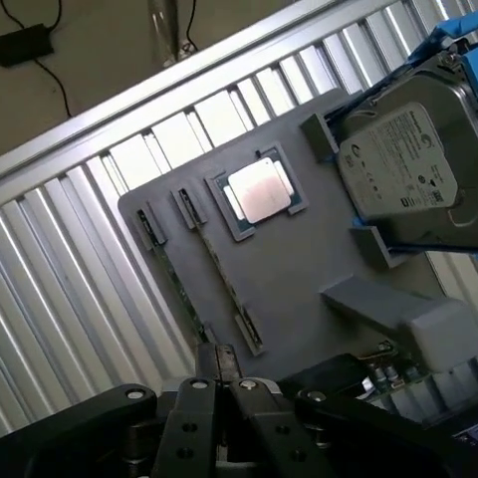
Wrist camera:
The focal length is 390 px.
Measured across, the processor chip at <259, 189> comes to 0.050 metres.
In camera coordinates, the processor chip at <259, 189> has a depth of 0.304 metres.
